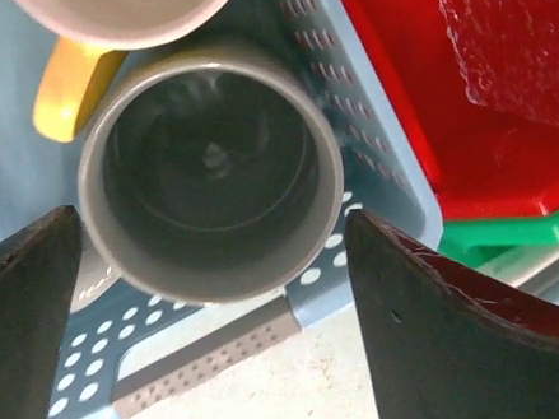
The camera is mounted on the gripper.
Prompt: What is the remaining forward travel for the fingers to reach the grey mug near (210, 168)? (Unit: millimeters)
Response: 87

